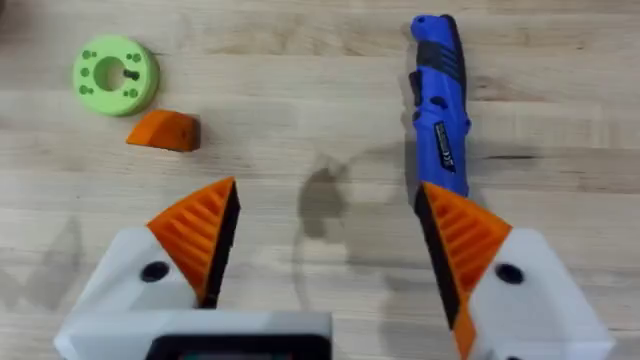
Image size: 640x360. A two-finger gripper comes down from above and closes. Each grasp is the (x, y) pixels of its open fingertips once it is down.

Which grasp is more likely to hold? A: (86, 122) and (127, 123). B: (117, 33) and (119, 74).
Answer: B

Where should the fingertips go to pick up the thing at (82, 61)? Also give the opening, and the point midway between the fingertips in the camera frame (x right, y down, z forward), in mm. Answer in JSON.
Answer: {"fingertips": [[120, 78], [138, 33]], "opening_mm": 53, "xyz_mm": [-219, -133, 409]}

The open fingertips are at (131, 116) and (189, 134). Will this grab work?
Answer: Yes

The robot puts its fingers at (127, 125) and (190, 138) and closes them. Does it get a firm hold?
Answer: Yes

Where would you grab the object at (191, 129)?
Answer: [[151, 102], [165, 157]]

